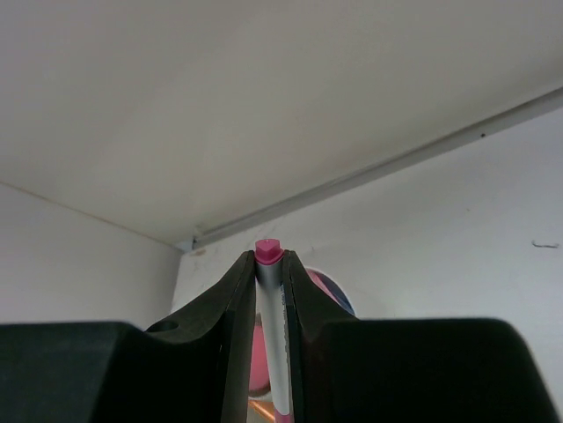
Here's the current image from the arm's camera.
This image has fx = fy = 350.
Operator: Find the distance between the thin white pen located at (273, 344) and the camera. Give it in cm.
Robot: 15.3 centimetres from the camera.
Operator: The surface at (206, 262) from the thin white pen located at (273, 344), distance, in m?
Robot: Best guess: 0.429 metres.
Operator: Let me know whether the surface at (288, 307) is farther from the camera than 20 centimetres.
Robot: No.
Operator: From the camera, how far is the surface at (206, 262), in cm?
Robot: The camera is 56.4 centimetres from the surface at (206, 262).
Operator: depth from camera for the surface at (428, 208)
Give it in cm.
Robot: The surface at (428, 208) sits about 34.3 centimetres away.
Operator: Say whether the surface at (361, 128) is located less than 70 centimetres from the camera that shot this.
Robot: Yes.
